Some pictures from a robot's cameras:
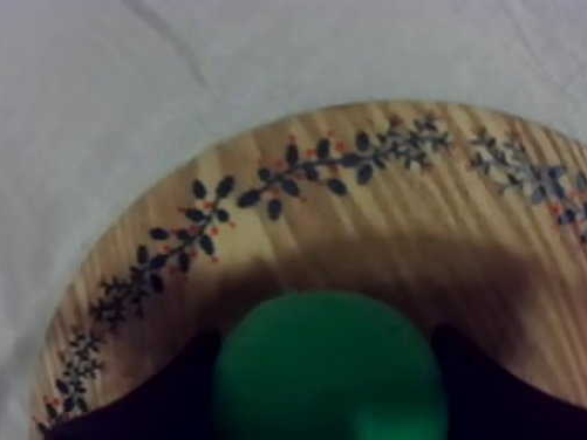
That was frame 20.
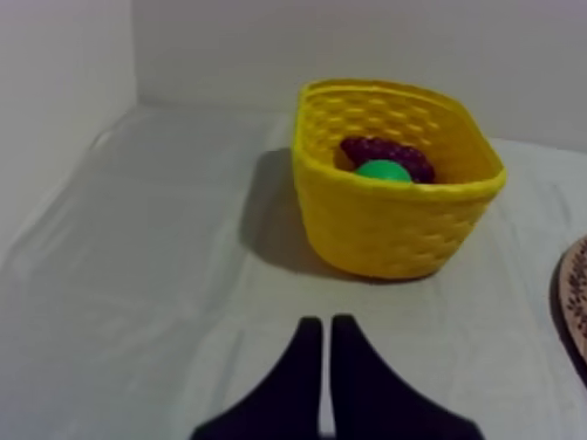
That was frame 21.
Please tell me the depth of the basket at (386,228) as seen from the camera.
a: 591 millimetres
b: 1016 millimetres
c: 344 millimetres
c
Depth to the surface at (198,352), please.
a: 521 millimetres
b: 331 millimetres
b
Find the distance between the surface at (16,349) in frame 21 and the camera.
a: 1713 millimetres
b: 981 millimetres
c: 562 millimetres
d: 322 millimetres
d
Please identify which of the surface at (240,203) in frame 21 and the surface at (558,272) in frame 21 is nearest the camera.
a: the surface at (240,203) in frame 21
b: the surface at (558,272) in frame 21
b
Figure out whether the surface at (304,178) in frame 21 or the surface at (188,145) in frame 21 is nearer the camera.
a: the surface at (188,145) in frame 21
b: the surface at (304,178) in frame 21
b
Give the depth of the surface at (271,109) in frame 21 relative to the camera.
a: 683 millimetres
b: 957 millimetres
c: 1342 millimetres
a
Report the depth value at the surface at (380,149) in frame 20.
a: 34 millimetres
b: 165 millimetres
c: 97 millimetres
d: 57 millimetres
b
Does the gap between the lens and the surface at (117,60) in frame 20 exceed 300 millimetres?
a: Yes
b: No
b
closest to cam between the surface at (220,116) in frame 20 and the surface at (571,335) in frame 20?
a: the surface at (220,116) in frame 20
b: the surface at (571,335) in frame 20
b
